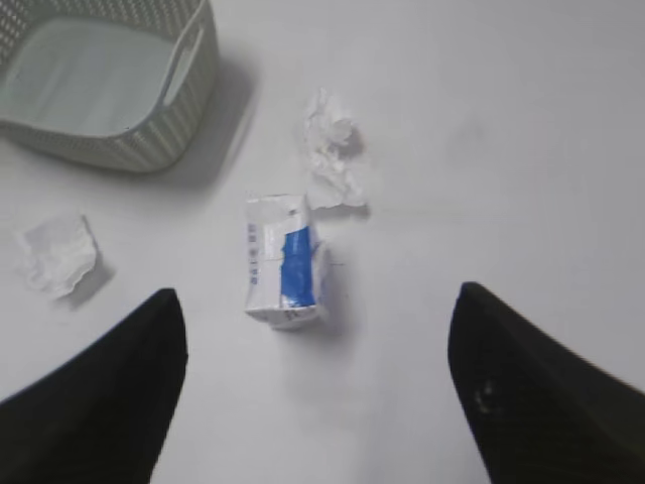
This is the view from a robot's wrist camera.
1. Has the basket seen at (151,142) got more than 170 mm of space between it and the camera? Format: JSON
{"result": true}
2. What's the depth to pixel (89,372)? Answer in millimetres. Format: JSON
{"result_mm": 83}
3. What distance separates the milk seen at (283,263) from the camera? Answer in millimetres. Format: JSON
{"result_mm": 249}
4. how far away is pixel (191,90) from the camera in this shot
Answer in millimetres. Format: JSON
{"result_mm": 334}
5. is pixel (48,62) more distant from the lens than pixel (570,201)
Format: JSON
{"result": true}
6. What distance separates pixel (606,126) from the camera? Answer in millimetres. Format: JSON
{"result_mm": 368}
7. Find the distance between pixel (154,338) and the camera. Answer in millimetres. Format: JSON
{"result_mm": 100}
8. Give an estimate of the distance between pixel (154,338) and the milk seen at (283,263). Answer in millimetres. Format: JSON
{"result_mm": 149}
